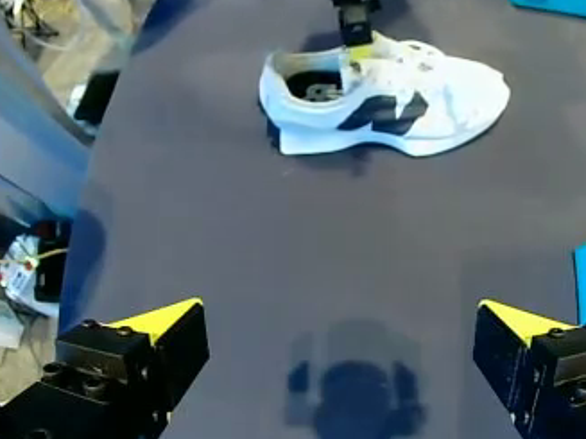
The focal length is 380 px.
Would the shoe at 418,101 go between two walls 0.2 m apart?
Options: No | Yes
Yes
